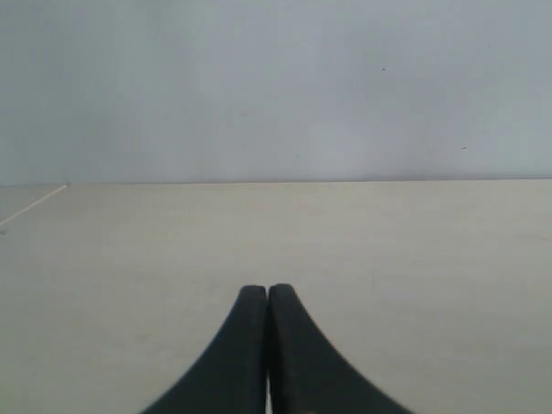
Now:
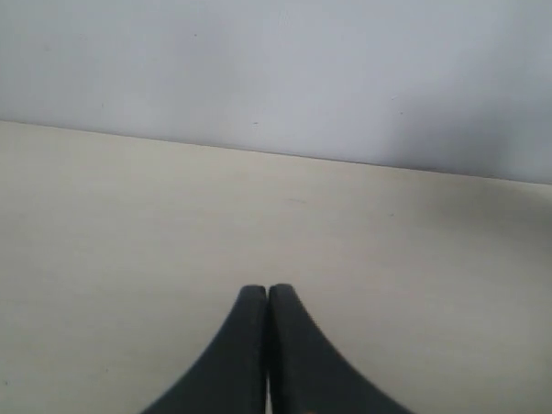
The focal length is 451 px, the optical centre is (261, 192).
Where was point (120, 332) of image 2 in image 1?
hidden
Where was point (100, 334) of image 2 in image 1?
hidden
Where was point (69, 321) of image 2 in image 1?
hidden
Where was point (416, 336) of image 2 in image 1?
out of view
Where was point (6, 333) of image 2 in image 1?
hidden
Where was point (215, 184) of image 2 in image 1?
[426, 224]
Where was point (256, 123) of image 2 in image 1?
[462, 148]
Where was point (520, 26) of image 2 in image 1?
out of view
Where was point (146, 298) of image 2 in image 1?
[375, 368]
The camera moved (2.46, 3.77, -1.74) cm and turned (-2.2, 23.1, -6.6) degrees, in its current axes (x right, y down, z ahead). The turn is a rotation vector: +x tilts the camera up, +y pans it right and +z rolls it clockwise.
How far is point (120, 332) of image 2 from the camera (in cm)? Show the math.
Same point in image 1: hidden, so can't triangulate
Estimated depth: about 37.1 cm
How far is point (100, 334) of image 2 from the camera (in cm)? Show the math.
Same point in image 1: hidden, so can't triangulate
Estimated depth: about 36.8 cm
